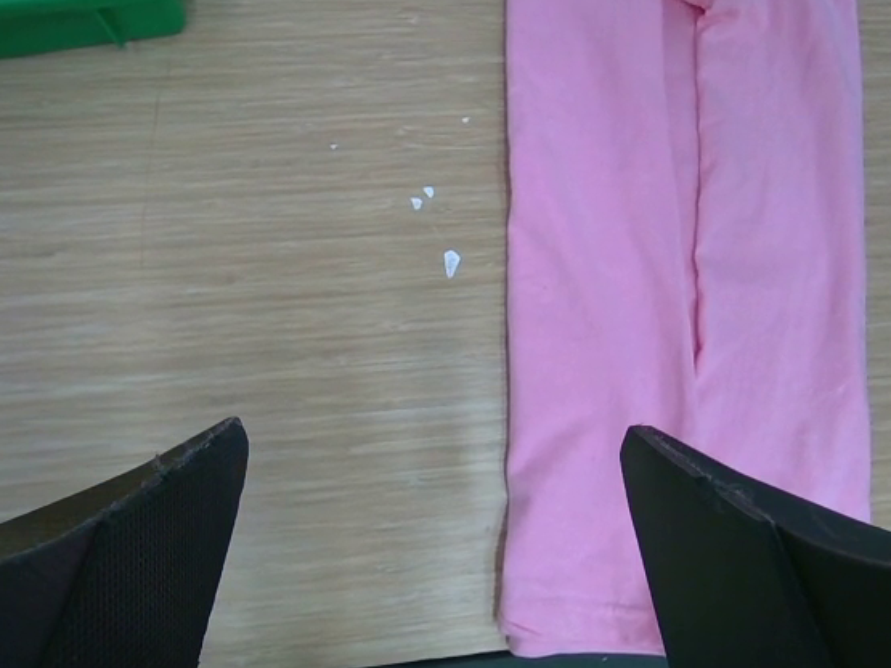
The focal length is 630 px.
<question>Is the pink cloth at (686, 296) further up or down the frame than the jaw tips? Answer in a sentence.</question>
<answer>In the frame, the pink cloth at (686, 296) appears further up.</answer>
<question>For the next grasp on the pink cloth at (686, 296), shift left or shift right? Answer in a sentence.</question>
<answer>The pink cloth at (686, 296) is positioned to the gripper's right.</answer>
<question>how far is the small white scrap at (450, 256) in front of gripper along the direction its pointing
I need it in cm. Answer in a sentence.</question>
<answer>Projected onto the approach axis, the distance from the fingertips to the small white scrap at (450, 256) comes to 20.5 cm.</answer>
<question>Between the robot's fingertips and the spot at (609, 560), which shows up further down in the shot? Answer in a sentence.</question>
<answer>In the shot, the spot at (609, 560) appears further down.</answer>
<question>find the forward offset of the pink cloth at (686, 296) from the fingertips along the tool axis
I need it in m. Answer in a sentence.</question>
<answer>Moving straight along its axis, the tool tip reaches the level of the pink cloth at (686, 296) after 0.194 m.</answer>
